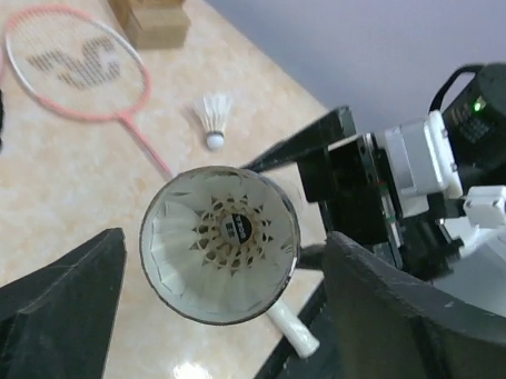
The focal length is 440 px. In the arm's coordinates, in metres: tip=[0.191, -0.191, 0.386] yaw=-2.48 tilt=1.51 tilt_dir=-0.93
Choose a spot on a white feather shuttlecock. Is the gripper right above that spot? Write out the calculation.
White feather shuttlecock: pixel (218, 242)
Going straight down, the gripper lands at: (180, 294)
Offset right in the picture ≈ 0.016 m
Offset up in the picture ≈ 0.027 m
Picture right, in the arm's axes = (cos(yaw), sin(yaw)) = (cos(-2.48), sin(-2.48)) = (-0.789, -0.614)
Picture up, in the arm's axes = (-sin(yaw), cos(yaw)) = (0.614, -0.789)
Move = offset right * picture right + offset up * picture up = 0.016 * (-0.789, -0.614) + 0.027 * (0.614, -0.789) = (0.004, -0.031) m
New position = tip + move = (0.191, -0.191) + (0.004, -0.031) = (0.195, -0.222) m
Distance to move = sqrt(0.004^2 + (-0.031)^2) = 0.031 m
Lined up (within 0.02 m)? 0.031 >= 0.02, so no
